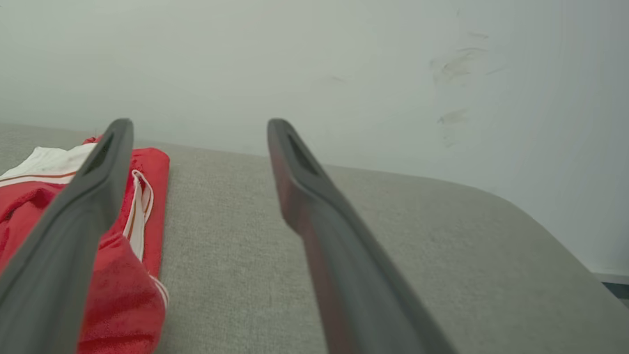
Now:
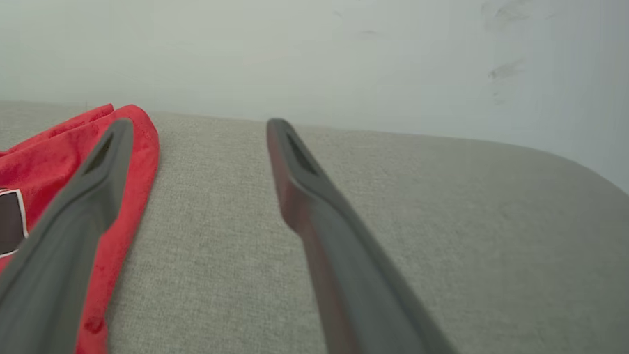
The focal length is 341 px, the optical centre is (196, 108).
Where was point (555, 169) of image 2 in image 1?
[483, 204]
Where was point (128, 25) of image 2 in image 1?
[124, 61]
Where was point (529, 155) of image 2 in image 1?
[463, 192]
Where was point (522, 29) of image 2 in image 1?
[465, 83]
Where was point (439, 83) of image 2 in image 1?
[396, 127]
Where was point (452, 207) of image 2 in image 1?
[390, 230]
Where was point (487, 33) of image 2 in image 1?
[436, 86]
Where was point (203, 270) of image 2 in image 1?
[183, 272]
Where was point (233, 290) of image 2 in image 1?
[206, 288]
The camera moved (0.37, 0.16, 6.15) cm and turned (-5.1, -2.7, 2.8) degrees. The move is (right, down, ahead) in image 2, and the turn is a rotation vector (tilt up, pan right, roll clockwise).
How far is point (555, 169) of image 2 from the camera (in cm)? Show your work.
In image 1: (483, 204)
Lens distortion: too large to triangulate
Depth ≈ 32.5 cm
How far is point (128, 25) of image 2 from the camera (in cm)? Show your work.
In image 1: (124, 61)
Lens distortion: small
Corrected for the turn = (124, 61) rotated by (5.1, 2.7, -2.8) degrees = (137, 33)
Shift in x = 137 - 128 = 9 px, too small to triangulate
Depth ≈ 59.6 cm
